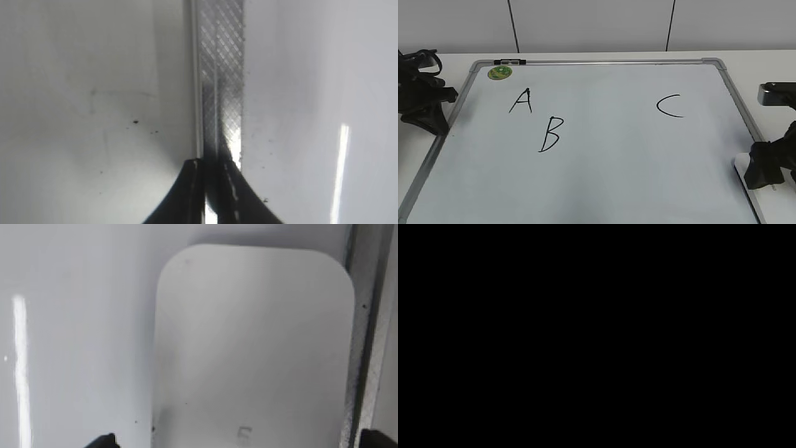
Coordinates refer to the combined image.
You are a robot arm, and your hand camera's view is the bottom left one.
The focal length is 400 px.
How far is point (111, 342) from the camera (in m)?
0.168
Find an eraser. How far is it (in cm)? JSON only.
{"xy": [252, 414], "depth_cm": 13.7}
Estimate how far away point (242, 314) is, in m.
0.135
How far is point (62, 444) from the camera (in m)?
0.179
